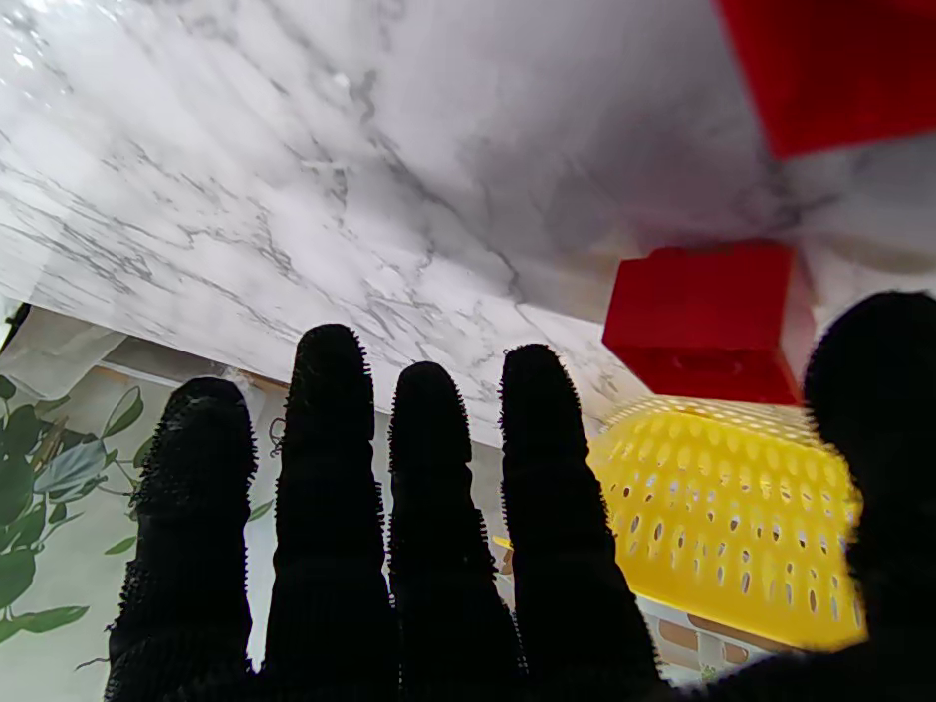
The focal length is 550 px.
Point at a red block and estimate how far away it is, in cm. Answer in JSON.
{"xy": [707, 322], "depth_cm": 9.8}
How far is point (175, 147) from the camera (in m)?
0.136
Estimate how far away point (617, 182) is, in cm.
9.9
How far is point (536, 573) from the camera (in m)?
0.098
